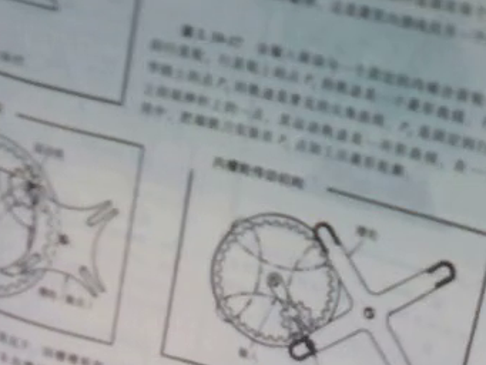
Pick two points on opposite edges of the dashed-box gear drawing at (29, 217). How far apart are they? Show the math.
True span ≈ 3.4 cm
Edges: (17, 294), (39, 163)
Span in the image = sqrt((39 - 17)^2 + (294 - 163)^2) = 133 px
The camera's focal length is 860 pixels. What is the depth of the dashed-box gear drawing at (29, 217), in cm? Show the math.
Depth = focal length * true span / span in the image = 860 * 3.4 / 133 = 22.0 cm
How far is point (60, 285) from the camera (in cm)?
21.1
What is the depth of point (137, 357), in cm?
20.9
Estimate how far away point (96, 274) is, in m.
0.208
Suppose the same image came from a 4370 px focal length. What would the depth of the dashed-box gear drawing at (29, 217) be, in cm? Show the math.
Depth = focal length * true span / span in the image = 4370 * 3.4 / 133 = 111.7 cm
